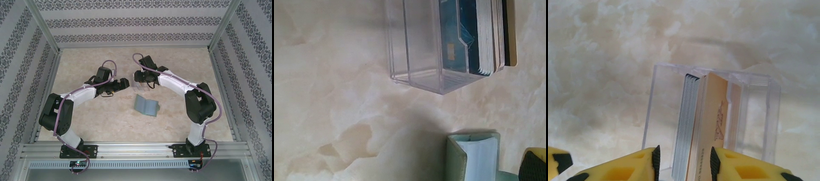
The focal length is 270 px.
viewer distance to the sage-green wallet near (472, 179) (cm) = 24.7
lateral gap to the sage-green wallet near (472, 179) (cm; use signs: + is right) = +7.9
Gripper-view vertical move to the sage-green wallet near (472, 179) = down
